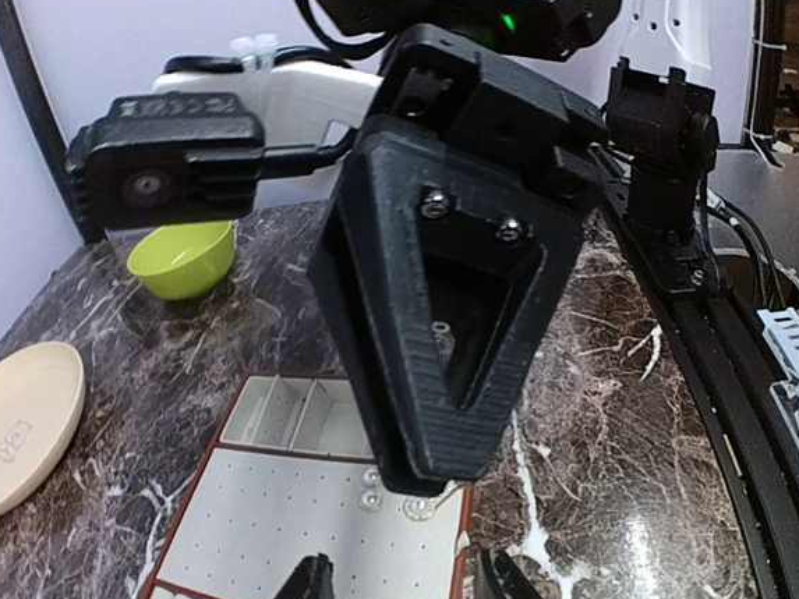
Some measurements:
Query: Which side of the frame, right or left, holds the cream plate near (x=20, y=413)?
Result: Left
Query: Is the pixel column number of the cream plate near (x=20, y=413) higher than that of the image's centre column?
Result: No
